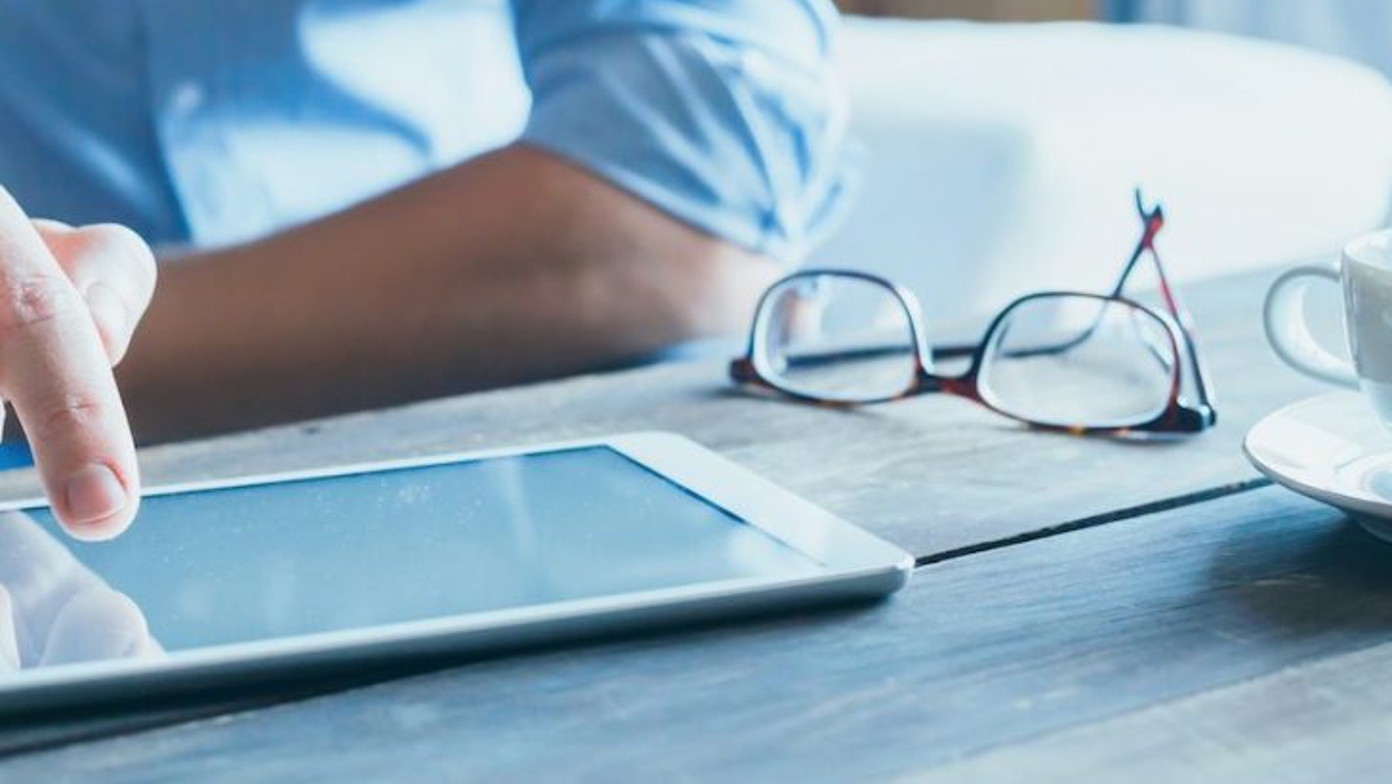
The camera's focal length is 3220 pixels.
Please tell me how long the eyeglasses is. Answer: about 4.6 inches
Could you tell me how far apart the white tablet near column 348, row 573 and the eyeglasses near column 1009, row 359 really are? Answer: about 10.2 inches
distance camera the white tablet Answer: about 24.9 inches
